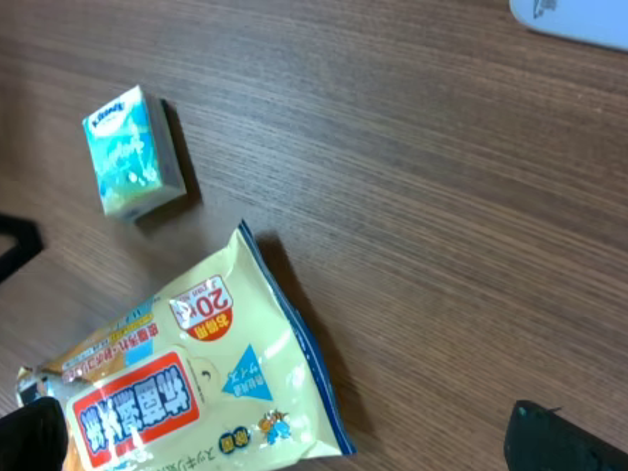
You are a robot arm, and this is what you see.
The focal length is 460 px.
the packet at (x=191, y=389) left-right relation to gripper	Left.
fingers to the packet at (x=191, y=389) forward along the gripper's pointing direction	13.8 cm.
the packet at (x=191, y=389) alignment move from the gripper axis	Left 5.6 cm / down 11.2 cm.
